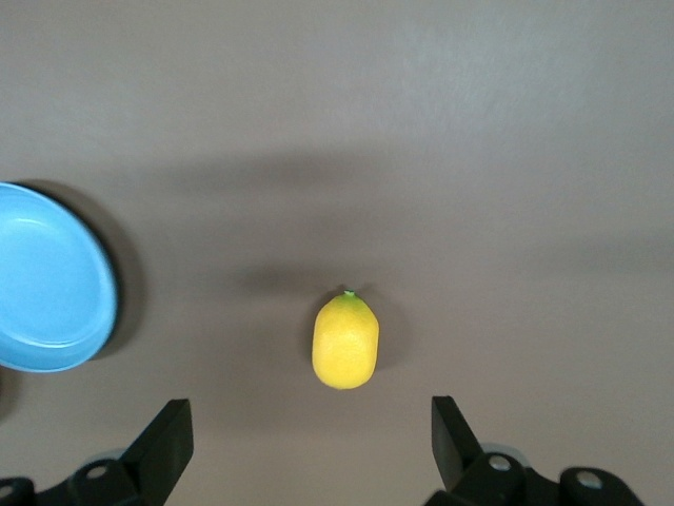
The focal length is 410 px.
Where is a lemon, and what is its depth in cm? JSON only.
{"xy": [348, 326], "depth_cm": 34.0}
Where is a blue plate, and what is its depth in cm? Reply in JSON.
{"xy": [57, 276], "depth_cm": 40.7}
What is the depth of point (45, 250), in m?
0.400
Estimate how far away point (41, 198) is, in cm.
37.0
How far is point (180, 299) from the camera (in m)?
0.409
